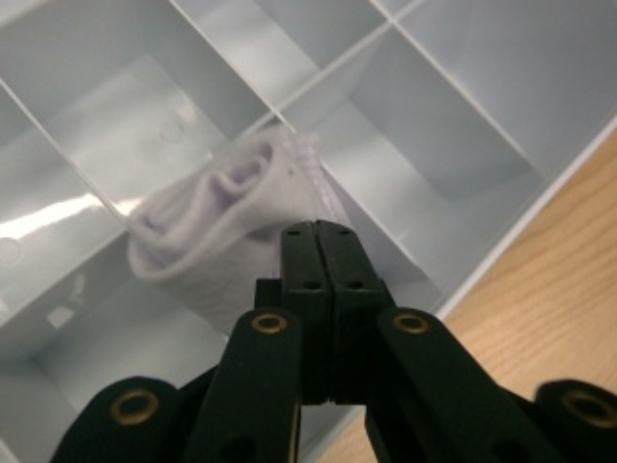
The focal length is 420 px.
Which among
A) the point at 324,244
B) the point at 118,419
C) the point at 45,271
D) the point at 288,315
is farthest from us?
the point at 45,271

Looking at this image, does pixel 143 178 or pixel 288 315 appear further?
pixel 143 178

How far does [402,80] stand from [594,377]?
212mm

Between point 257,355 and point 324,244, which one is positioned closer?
point 257,355

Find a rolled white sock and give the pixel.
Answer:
(234, 220)

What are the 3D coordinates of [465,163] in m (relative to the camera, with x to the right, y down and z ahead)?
(0.087, -0.038, 0.241)

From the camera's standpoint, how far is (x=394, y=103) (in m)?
0.246

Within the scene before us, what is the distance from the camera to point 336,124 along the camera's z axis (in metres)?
0.260

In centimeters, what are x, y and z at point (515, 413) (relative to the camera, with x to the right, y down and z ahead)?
(2.6, 2.3, 5.5)

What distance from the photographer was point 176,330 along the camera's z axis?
0.692ft

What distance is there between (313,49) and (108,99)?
0.411 ft

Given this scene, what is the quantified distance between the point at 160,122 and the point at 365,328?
198 mm

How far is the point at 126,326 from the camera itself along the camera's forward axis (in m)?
0.205

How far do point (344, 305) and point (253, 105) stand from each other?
0.145 meters

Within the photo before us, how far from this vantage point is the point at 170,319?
21.1cm

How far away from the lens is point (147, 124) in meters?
0.232

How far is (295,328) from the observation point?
7.0 cm

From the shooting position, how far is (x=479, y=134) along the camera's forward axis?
0.224 m
